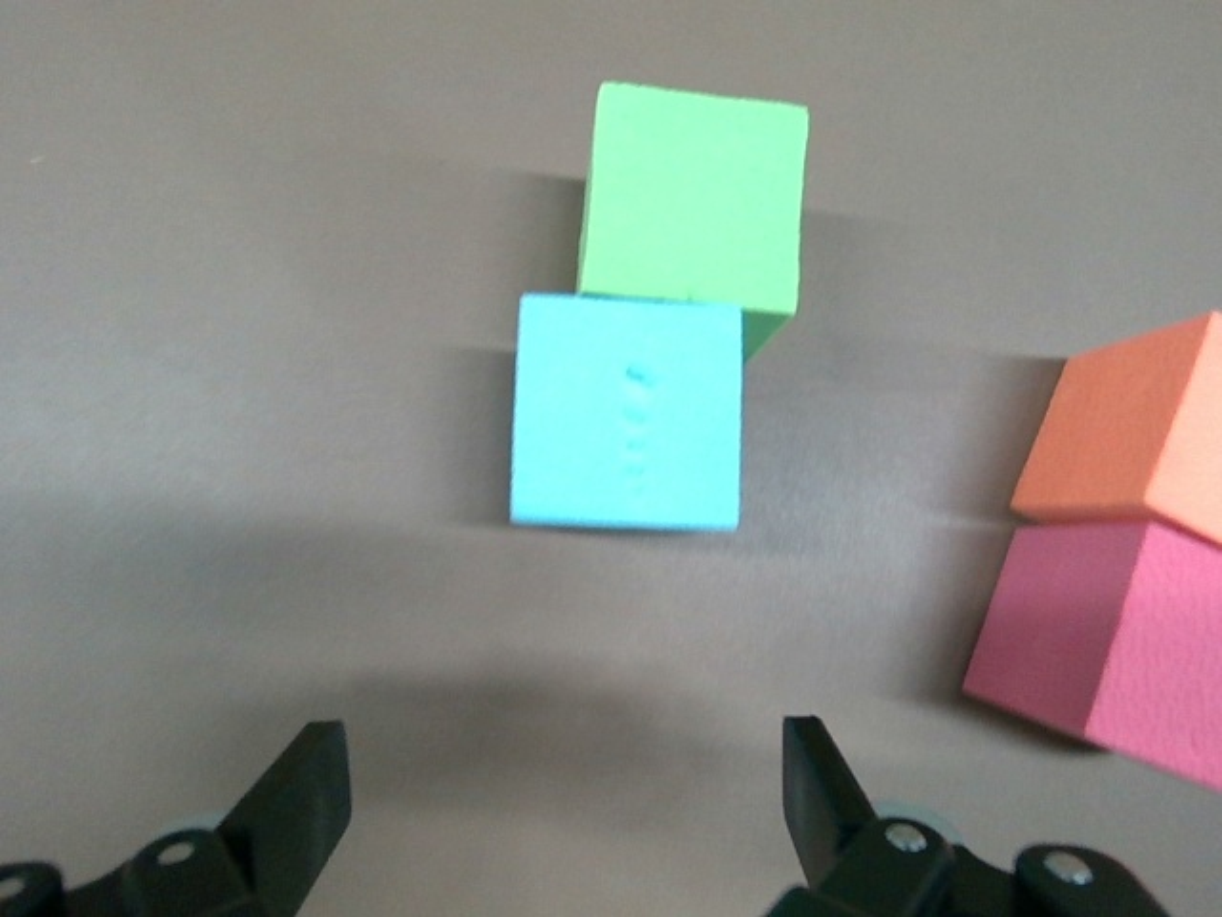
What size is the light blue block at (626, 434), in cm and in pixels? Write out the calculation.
Physical size: about 5.9 cm
Edge pixels: (623, 528), (632, 301)
Size in pixels = sqrt((632 - 623)^2 + (528 - 301)^2) = 227 px
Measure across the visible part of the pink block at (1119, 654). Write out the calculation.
Physical size: about 6.2 cm
Edge pixels: (1090, 741), (1164, 526)
Size in pixels = sqrt((1164 - 1090)^2 + (741 - 526)^2) = 227 px
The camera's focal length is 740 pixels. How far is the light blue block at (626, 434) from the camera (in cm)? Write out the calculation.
Distance = focal length * physical size / size in pixels = 740 * 5.9 / 227 = 19.2 cm
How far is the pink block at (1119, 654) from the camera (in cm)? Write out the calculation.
Distance = focal length * physical size / size in pixels = 740 * 6.2 / 227 = 20.2 cm
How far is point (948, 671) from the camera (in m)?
0.251
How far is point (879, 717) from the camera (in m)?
0.248
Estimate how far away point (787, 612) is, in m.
0.250
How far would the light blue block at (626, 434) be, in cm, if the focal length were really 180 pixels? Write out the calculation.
Distance = focal length * physical size / size in pixels = 180 * 5.9 / 227 = 4.7 cm
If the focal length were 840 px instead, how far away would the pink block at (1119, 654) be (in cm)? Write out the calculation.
Distance = focal length * physical size / size in pixels = 840 * 6.2 / 227 = 22.9 cm
